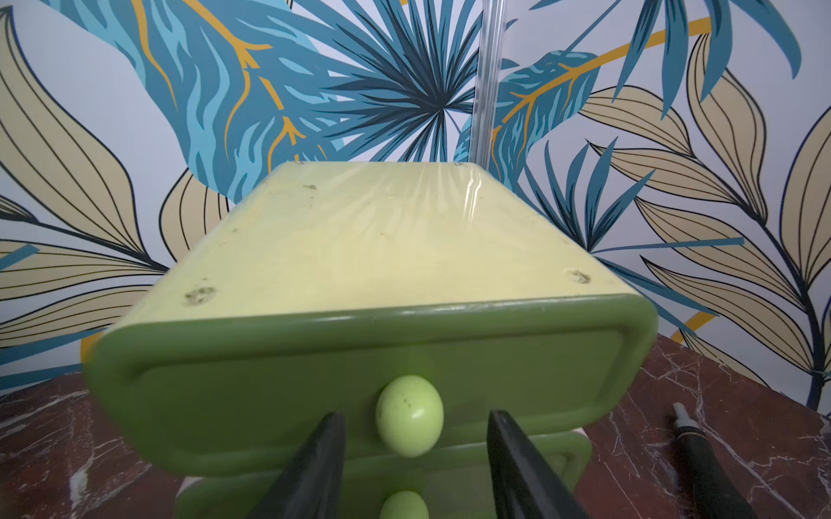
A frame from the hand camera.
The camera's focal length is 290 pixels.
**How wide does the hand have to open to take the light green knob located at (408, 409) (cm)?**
2.3 cm

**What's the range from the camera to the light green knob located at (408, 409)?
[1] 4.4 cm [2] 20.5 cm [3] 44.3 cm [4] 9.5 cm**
4

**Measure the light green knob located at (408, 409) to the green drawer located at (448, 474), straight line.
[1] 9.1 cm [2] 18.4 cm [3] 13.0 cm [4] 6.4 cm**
4

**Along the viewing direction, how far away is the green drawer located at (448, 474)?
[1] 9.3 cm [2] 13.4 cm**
2

